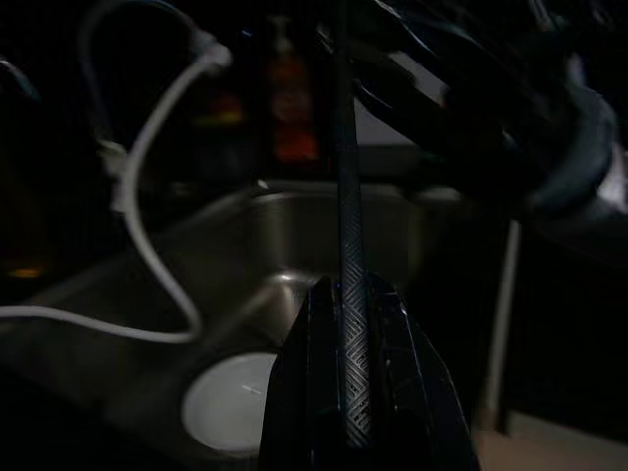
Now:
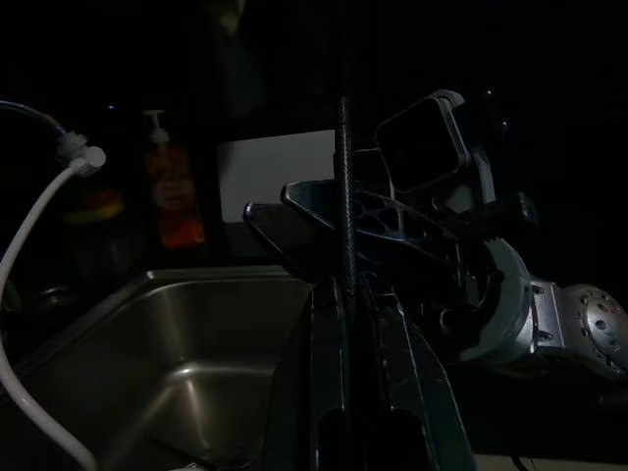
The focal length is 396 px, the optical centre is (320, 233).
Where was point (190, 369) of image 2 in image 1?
[290, 277]
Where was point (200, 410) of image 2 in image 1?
[293, 314]
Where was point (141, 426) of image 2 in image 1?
[241, 316]
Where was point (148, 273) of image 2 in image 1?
[258, 181]
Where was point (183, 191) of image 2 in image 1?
[299, 105]
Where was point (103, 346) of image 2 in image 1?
[215, 239]
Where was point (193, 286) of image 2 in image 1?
[300, 198]
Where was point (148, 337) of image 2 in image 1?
[254, 239]
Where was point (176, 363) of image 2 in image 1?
[277, 269]
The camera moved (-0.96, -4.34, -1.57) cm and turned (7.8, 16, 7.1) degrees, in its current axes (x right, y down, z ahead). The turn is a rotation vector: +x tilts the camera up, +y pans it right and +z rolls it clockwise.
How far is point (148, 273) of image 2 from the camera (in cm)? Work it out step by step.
In image 1: (258, 181)
Lens distortion: small
Without the rotation = (258, 181) rotated by (-7.8, -16, -7.1) degrees = (134, 249)
Parallax in y = 249 - 273 = -24 px
Pixels from centre = 249 - 233 = 16 px
Depth = (focal length * move down - pixels from centre * move ahead) / parallax = (396 * (-4.34) - 16 * (-1.57)) / (-24) = (-1718.64 - (-25.12)) / (-24) = -1693.52 / (-24) = 70.6 cm
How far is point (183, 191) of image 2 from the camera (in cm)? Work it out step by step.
In image 1: (299, 105)
Lens distortion: small
Without the rotation = (299, 105) rotated by (-7.8, -16, -7.1) degrees = (173, 167)
Parallax in y = 167 - 191 = -24 px
Pixels from centre = 167 - 233 = -66 px
Depth = (focal length * move down - pixels from centre * move ahead) / parallax = (396 * (-4.34) - (-66) * (-1.57)) / (-24) = (-1718.64 - 103.62) / (-24) = -1822.26 / (-24) = 75.9 cm
